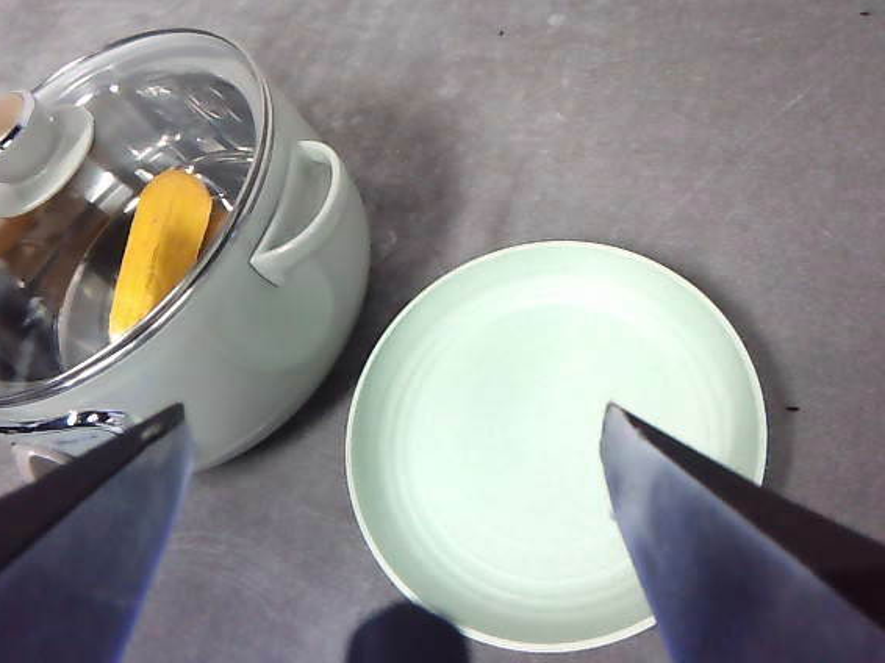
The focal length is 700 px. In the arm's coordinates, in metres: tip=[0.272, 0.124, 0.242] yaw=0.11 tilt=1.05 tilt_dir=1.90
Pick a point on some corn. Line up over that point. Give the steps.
Corn: pixel (174, 208)
Spot straight below the gripper: (576, 642)
Gap right in the image ≈ -0.200 m
Gap up in the image ≈ 0.239 m
Image right, in the arm's axes = (cos(yaw), sin(yaw)) = (cos(0.11), sin(0.11)) = (0.994, 0.110)
Image up, in the arm's axes = (-sin(yaw), cos(yaw)) = (-0.110, 0.994)
Move = gap right × image right + gap up × image up = -0.200 × (0.994, 0.110) + 0.239 × (-0.110, 0.994) = (-0.225, 0.216) m
Target = tip + move = (0.272, 0.124) + (-0.225, 0.216) = (0.047, 0.340) m
Length of the move = √((-0.225)² + 0.216²) = 0.312 m
Lined up before moving (within 0.02 m)? 0.312 ≥ 0.02, so no
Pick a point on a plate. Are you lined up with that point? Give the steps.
Plate: pixel (487, 388)
Spot straight below the gripper: (576, 642)
Gap right in the image ≈ -0.029 m
Gap up in the image ≈ 0.123 m
Image right, in the arm's axes = (cos(yaw), sin(yaw)) = (cos(0.11), sin(0.11)) = (0.994, 0.110)
Image up, in the arm's axes = (-sin(yaw), cos(yaw)) = (-0.110, 0.994)
Move = gap right × image right + gap up × image up = -0.029 × (0.994, 0.110) + 0.123 × (-0.110, 0.994) = (-0.042, 0.119) m
Target = tip + move = (0.272, 0.124) + (-0.042, 0.119) = (0.230, 0.243) m
Length of the move = √((-0.042)² + 0.119²) = 0.126 m
Lined up (within 0.02 m)? 0.126 ≥ 0.02, so no
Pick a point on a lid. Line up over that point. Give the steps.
Lid: pixel (14, 265)
Spot straight below the gripper: (576, 642)
Gap right in the image ≈ -0.298 m
Gap up in the image ≈ 0.209 m
Image right, in the arm's axes = (cos(yaw), sin(yaw)) = (cos(0.11), sin(0.11)) = (0.994, 0.110)
Image up, in the arm's axes = (-sin(yaw), cos(yaw)) = (-0.110, 0.994)
Move = gap right × image right + gap up × image up = -0.298 × (0.994, 0.110) + 0.209 × (-0.110, 0.994) = (-0.319, 0.175) m
Target = tip + move = (0.272, 0.124) + (-0.319, 0.175) = (-0.047, 0.299) m
Length of the move = √((-0.319)² + 0.175²) = 0.364 m
Lined up before moving (within 0.02 m)? 0.364 ≥ 0.02, so no
